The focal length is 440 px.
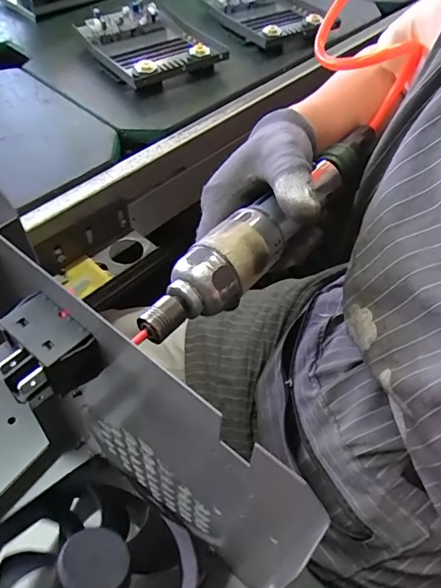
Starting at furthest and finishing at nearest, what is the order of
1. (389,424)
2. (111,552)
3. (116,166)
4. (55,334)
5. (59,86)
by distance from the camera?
1. (59,86)
2. (116,166)
3. (389,424)
4. (111,552)
5. (55,334)

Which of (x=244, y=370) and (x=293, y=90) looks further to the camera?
(x=293, y=90)

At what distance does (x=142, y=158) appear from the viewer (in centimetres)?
50.7

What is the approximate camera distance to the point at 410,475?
0.314 meters

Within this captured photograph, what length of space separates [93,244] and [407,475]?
39.0cm

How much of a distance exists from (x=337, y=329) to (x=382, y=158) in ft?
0.484

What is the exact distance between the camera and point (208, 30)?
0.681 metres

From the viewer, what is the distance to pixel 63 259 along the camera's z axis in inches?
19.19

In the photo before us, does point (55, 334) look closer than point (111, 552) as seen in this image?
Yes

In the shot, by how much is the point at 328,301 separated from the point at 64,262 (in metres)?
0.287

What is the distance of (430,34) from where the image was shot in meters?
0.303

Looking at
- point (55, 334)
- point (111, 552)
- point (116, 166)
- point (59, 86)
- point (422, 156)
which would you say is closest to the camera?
point (55, 334)

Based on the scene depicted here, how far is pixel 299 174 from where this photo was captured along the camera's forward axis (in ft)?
0.836

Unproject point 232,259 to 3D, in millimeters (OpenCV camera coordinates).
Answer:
(7, -20, 248)

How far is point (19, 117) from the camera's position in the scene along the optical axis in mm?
527

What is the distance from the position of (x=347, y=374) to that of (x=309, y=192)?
16.5cm

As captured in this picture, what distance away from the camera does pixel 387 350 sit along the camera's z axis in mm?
269

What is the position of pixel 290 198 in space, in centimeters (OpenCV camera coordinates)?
(4.0, -5.5, 25.1)

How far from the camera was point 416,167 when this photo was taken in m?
0.260

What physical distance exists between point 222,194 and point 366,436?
0.203 metres

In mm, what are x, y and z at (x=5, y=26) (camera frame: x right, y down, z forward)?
(-335, -417, 687)

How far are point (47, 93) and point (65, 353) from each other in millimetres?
538
